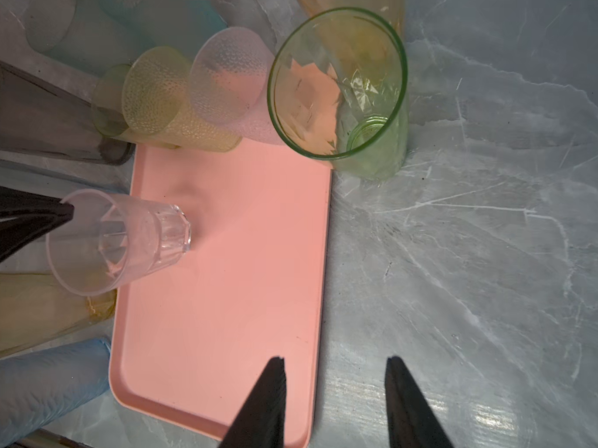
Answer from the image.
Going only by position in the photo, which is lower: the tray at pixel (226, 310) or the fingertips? The fingertips.
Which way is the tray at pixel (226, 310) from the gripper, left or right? Left.
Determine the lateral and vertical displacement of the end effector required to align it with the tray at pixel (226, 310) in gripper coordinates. Left 131 millimetres and down 156 millimetres.
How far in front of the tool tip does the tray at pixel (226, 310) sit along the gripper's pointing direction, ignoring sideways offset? 183 millimetres.
